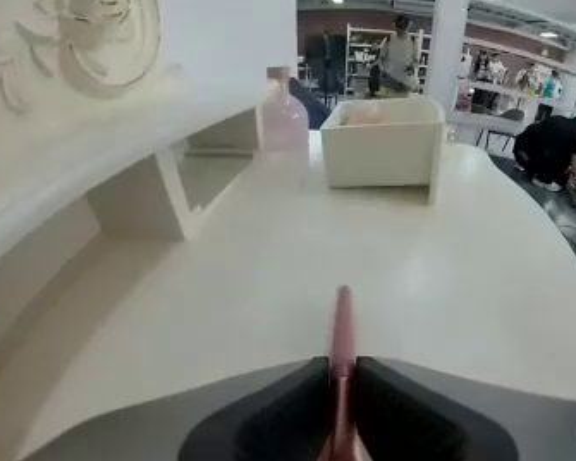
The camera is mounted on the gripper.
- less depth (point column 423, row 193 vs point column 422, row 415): Point column 422, row 415.
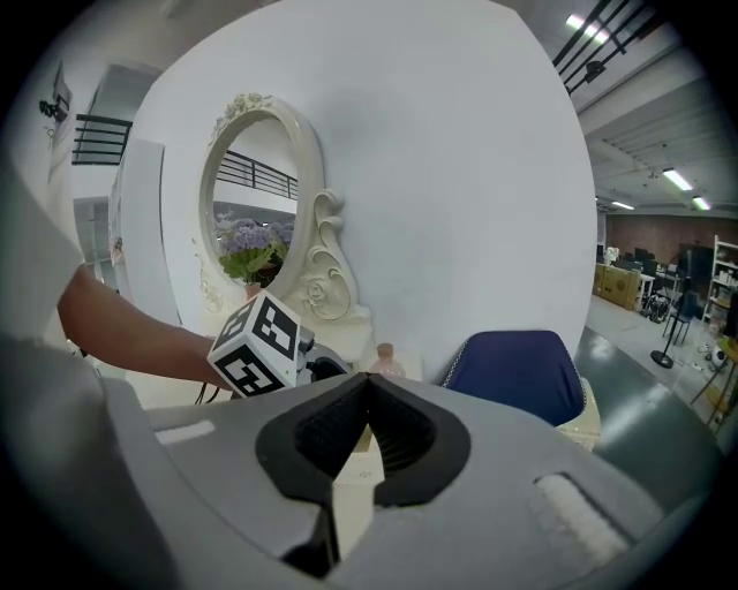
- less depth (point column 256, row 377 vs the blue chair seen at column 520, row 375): Point column 256, row 377.
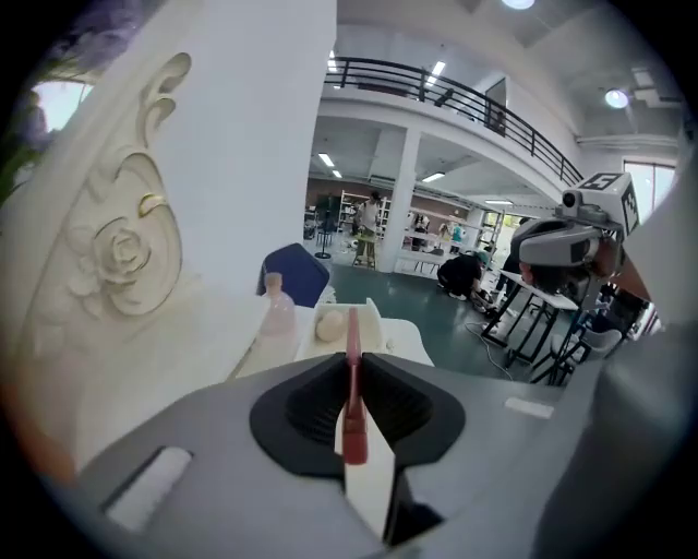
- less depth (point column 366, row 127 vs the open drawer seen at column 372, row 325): The open drawer seen at column 372, row 325.
